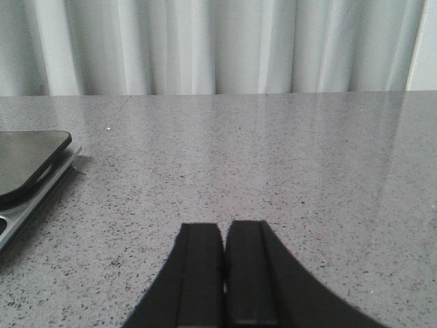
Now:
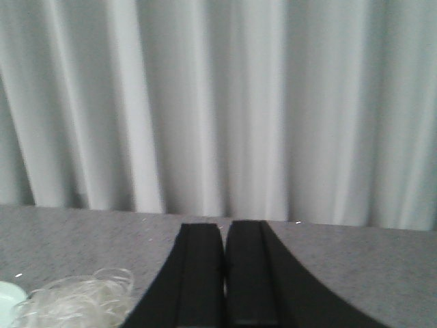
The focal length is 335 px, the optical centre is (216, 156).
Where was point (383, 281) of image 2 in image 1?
[302, 114]
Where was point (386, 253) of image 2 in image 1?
[306, 101]
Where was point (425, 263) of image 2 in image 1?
[340, 104]
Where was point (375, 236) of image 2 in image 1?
[296, 94]
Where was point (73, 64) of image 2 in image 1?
out of view
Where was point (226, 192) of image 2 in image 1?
[149, 65]
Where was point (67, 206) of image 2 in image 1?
out of view
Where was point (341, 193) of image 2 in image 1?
[264, 56]
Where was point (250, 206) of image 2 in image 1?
[176, 81]
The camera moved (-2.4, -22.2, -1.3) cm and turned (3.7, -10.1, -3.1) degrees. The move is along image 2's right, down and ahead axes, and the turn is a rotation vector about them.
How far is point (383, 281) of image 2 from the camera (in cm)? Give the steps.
Match in image 1: (302, 114)
Lens distortion: small
Without the rotation = (302, 114) rotated by (-3.7, 10.1, 3.1) degrees = (370, 141)
Shift in y = 141 − 281 = -140 px
Pixels from centre = 141 − 156 = -15 px
Depth = (focal length × move down − pixels from centre × move ahead) ÷ shift = (335 × (-22.2) − (-15) × (-1.3)) ÷ (-140) = (-7437 − 19.5) ÷ (-140) = -7456.5 ÷ (-140) = 53.3 cm
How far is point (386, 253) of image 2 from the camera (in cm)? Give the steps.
Match in image 1: (306, 101)
Lens distortion: small
Without the rotation = (306, 101) rotated by (-3.7, 10.1, 3.1) degrees = (375, 127)
Shift in y = 127 − 253 = -126 px
Pixels from centre = 127 − 156 = -29 px
Depth = (focal length × move down − pixels from centre × move ahead) ÷ shift = (335 × (-22.2) − (-29) × (-1.3)) ÷ (-126) = (-7437 − 37.7) ÷ (-126) = -7474.7 ÷ (-126) = 59.3 cm
